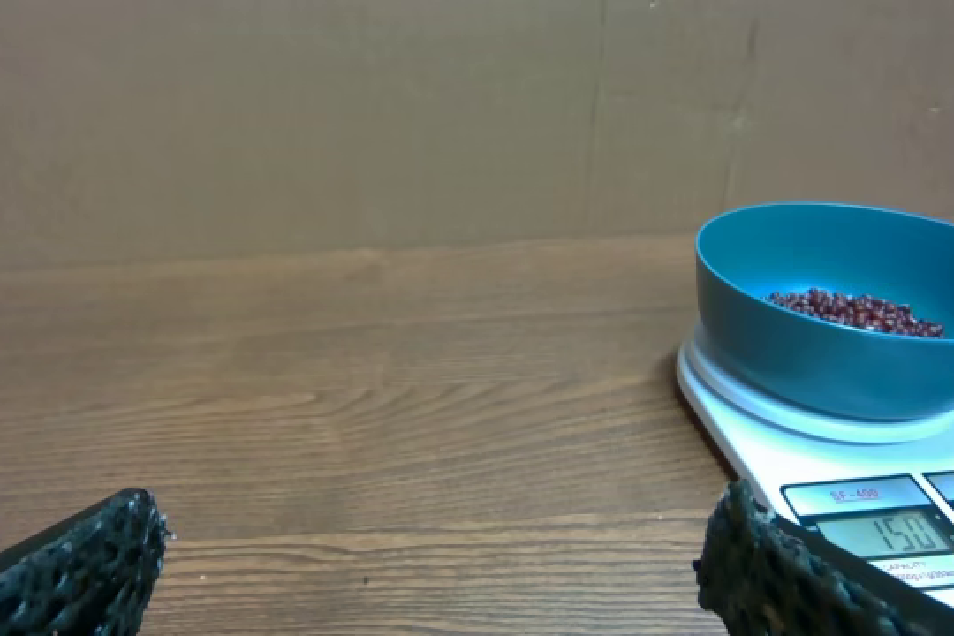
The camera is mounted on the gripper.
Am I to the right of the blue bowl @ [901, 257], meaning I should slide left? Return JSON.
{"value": false}
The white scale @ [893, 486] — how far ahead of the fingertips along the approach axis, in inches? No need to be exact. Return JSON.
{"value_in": 6}
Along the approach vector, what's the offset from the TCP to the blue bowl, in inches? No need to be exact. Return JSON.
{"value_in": 11}
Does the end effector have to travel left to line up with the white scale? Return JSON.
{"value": false}
